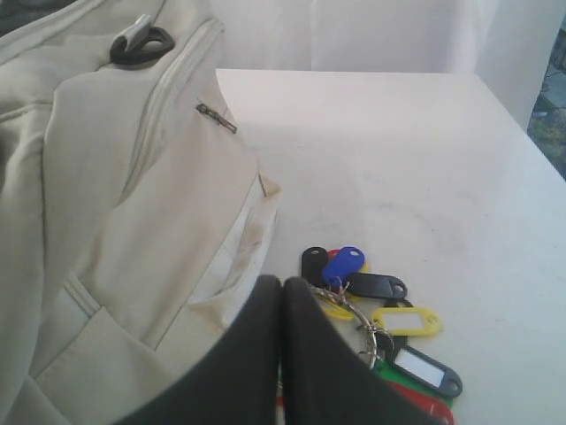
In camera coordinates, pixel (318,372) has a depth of 7.3 cm.
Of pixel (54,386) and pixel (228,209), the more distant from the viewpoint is pixel (228,209).
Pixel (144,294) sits 26.5 cm from the camera.
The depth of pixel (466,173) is 46.2 cm.
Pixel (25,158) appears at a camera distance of 17.7 cm.
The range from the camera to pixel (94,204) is 19.1 cm.
